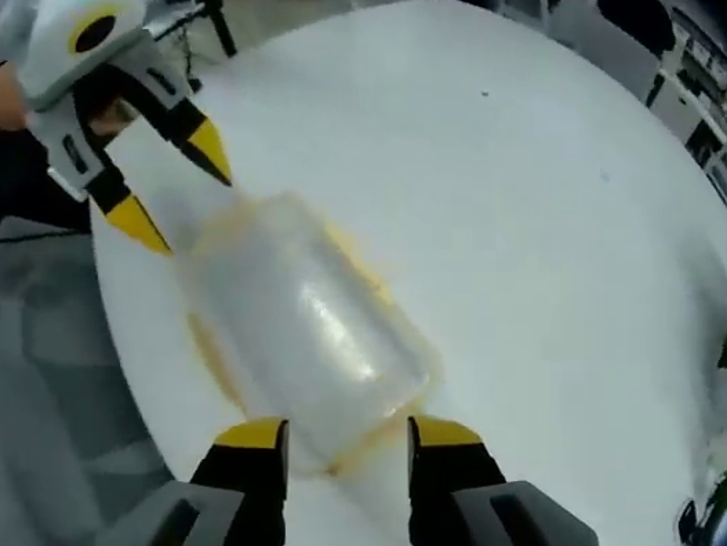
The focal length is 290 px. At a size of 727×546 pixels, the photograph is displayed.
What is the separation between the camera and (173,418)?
0.658ft

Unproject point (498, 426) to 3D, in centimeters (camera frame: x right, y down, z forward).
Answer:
(11.0, 12.1, 19.2)

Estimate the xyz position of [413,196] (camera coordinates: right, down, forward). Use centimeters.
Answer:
(4.9, -7.5, 27.9)

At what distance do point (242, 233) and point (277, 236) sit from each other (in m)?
0.040

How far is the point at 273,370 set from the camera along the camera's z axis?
0.219m

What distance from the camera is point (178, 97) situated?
0.130m

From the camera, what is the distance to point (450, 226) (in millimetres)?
264

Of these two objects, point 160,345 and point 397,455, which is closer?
point 397,455

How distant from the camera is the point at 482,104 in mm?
344

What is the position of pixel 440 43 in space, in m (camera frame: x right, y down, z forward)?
(0.164, -0.463, 0.440)

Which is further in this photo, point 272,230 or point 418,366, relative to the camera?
point 272,230

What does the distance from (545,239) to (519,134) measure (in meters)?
0.164

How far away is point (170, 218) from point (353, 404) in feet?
0.951

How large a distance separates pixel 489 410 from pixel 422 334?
0.084 meters

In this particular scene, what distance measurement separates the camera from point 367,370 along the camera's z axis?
8.54 inches

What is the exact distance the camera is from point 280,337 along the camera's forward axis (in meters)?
0.230

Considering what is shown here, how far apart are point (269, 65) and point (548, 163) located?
19.45 inches

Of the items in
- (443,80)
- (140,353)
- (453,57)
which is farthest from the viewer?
(453,57)

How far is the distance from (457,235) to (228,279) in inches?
8.55

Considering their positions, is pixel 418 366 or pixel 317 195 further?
pixel 317 195

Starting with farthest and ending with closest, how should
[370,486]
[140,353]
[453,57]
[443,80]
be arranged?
[453,57], [443,80], [140,353], [370,486]

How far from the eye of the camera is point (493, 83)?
37.2cm

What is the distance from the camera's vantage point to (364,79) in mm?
376
